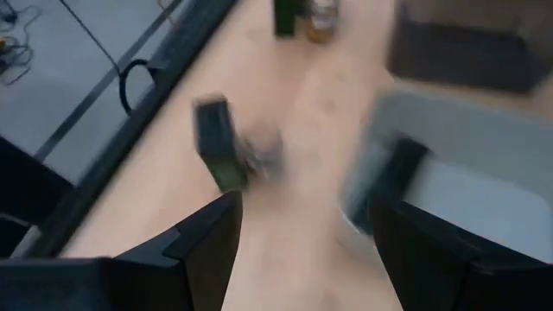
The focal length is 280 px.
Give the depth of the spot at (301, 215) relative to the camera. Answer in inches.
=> 10.6 in from the camera.
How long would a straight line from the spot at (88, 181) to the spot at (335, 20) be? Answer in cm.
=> Looks like 35.5 cm.
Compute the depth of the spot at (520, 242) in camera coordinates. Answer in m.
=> About 0.245 m.
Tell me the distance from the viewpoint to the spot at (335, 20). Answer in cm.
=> The depth is 37.6 cm.
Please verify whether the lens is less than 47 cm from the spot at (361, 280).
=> yes
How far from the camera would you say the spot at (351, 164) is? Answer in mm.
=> I'd say 294 mm.
